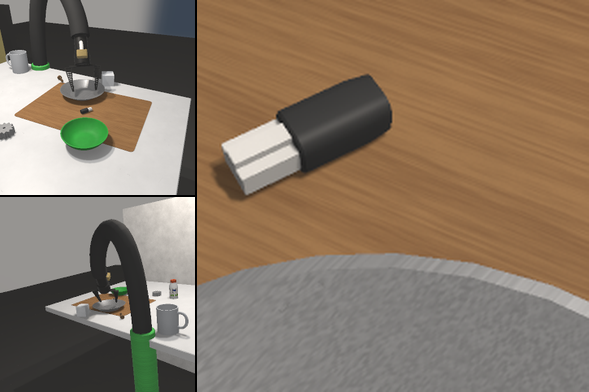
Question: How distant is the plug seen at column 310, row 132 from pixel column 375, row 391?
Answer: Just about 6.1 cm.

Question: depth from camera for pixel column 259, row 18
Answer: Maybe 20.4 cm.

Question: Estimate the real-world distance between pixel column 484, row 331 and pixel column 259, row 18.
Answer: Straight line: 11.3 cm.

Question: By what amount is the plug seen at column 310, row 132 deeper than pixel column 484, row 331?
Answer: Depth difference is 2.9 cm.

